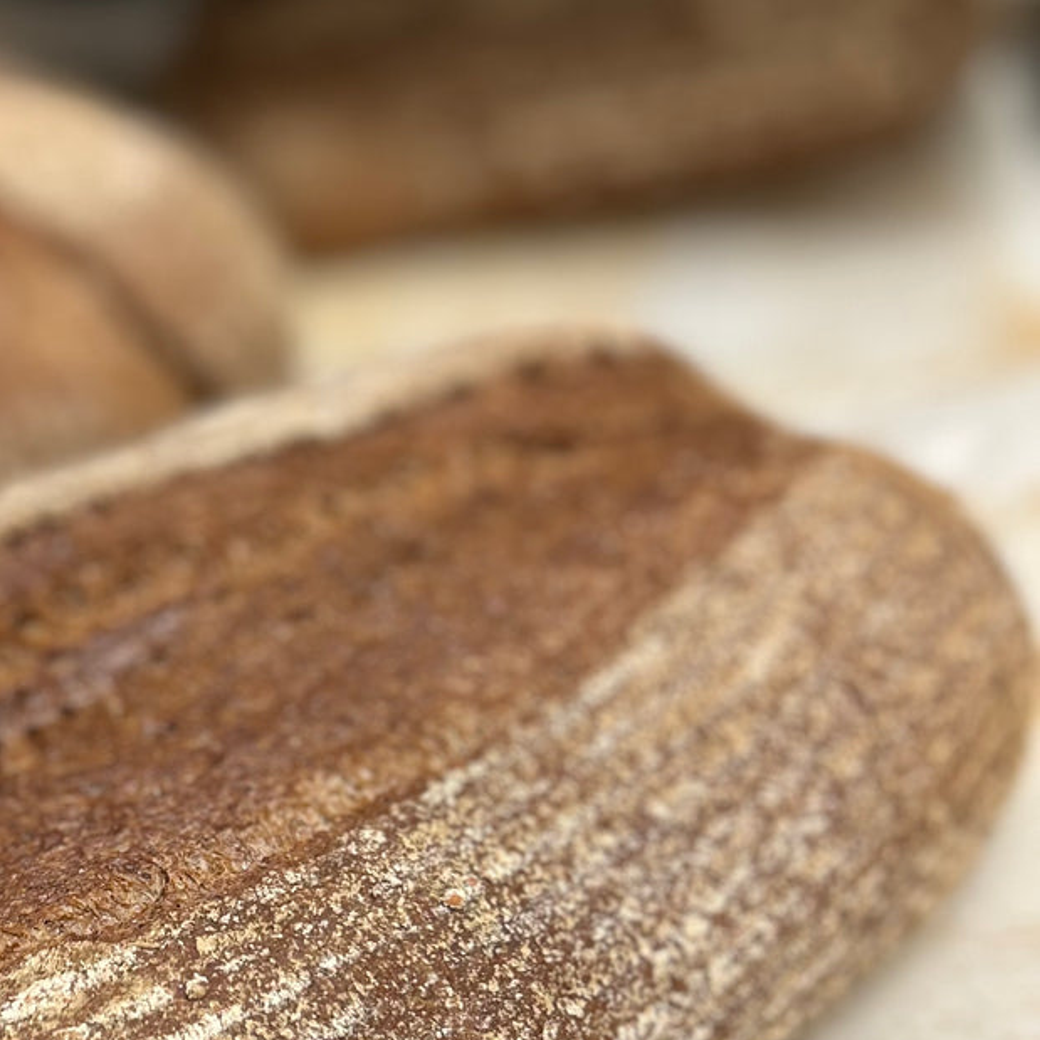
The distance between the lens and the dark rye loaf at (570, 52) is 0.870 meters.
